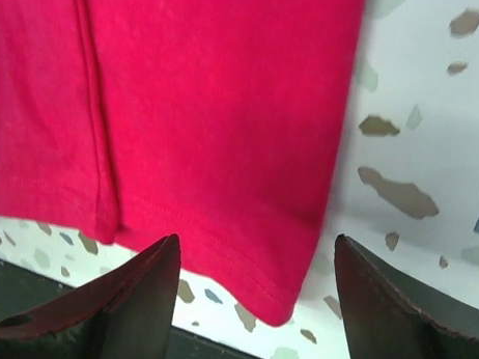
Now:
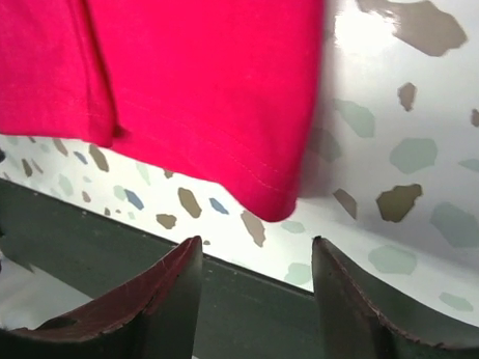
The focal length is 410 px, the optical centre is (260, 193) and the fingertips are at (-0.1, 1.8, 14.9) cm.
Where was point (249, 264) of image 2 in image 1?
[237, 345]
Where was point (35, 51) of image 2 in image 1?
[44, 154]
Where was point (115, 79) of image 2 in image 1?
[125, 188]
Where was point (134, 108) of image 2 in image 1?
[143, 214]
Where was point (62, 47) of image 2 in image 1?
[74, 155]
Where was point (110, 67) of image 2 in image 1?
[121, 179]
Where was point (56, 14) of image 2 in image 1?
[74, 130]
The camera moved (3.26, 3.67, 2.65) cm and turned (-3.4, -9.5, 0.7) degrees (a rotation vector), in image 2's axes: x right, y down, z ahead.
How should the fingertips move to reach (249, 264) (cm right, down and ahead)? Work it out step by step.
In image 1: (237, 345)
Lens distortion: small
Without the rotation = (237, 345) rotated by (3.4, 9.5, -0.7) degrees = (307, 318)
Parallax in x = 307 − 249 = 58 px
Pixels from centre = 307 − 260 = 47 px
Depth = (focal length × move right − pixels from centre × move ahead) ÷ parallax = (410 × 3.26 − 47 × 2.65) ÷ 58 = (1336.6 − 124.55) ÷ 58 = 1212.05 ÷ 58 = 20.9 cm
Right of the camera = (x − centre x) × depth ÷ focal length = (249 − 260) × 20.9 ÷ 410 = -0.6 cm
Down from the camera = (y − centre y) × depth ÷ focal length = (264 − 193) × 20.9 ÷ 410 = 3.6 cm
Offset = (right, down, depth) − fingertips = (-0.6, 3.6, 20.9) − (-0.1, 1.8, 14.9) = (-0.5, 1.8, 6.0) cm
If I closed now, would that point be between the fingertips? no
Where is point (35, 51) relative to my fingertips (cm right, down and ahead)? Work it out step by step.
In image 1: (44, 154)
Lens distortion: small
Without the rotation = (44, 154) rotated by (3.4, 9.5, -0.7) degrees = (123, 135)
Parallax in x = 123 − 35 = 88 px
Pixels from centre = 123 − 260 = -137 px
Depth = (focal length × move right − pixels from centre × move ahead) ÷ parallax = (410 × 3.26 − (-137) × 2.65) ÷ 88 = (1336.6 − (-363.05)) ÷ 88 = 1699.65 ÷ 88 = 19.3 cm
Right of the camera ≈ -10.7 cm
Down from the camera ≈ -6.8 cm
Offset = (right, down, depth) − fingertips = (-10.7, -6.8, 19.3) − (-0.1, 1.8, 14.9) = (-10.6, -8.6, 4.4) cm
If I closed now, would that point be between the fingertips? no
